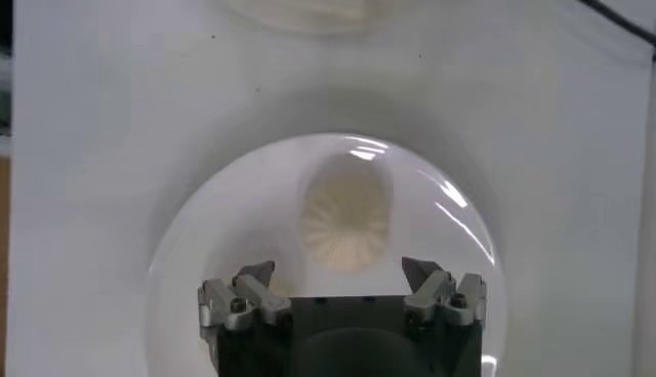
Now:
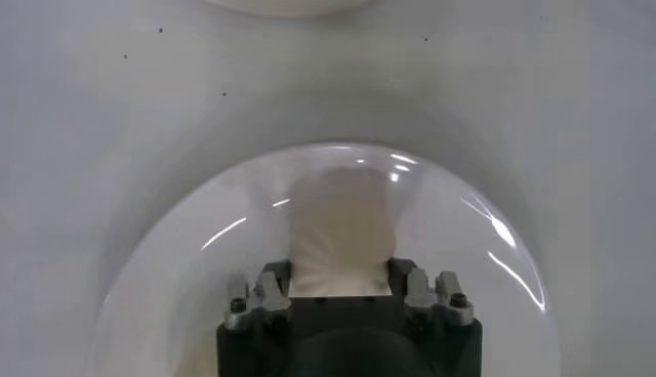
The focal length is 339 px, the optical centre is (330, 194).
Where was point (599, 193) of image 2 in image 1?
[553, 191]
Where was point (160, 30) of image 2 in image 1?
[212, 36]
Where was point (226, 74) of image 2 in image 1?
[260, 74]
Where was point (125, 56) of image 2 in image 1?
[183, 55]
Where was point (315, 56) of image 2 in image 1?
[331, 65]
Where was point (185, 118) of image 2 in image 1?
[226, 106]
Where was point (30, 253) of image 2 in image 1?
[100, 203]
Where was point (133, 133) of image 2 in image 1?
[185, 116]
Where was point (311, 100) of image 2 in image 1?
[325, 100]
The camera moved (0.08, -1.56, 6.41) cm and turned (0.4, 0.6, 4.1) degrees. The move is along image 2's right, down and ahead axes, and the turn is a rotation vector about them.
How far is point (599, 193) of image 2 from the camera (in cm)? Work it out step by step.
Match in image 1: (553, 191)
Lens distortion: small
Corrected for the turn = (553, 191) rotated by (-0.4, -0.6, -4.1) degrees = (547, 178)
Disparity in x = 547 - 599 = -52 px
Pixels from centre = 547 - 330 = 217 px
Depth = (focal length × move right - pixels from centre × move ahead) / disparity = (339 × 0.08 - 217 × 6.41) / (-52) = (27.12 - 1390.97) / (-52) = -1363.85 / (-52) = 26.2 cm
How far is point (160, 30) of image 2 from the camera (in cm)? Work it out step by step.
Match in image 1: (212, 36)
Lens distortion: small
Corrected for the turn = (212, 36) rotated by (-0.4, -0.6, -4.1) degrees = (197, 47)
Disparity in x = 197 - 160 = 37 px
Pixels from centre = 197 - 330 = -133 px
Depth = (focal length × move right - pixels from centre × move ahead) / disparity = (339 × 0.08 - (-133) × 6.41) / 37 = (27.12 - (-852.53)) / 37 = 879.65 / 37 = 23.8 cm
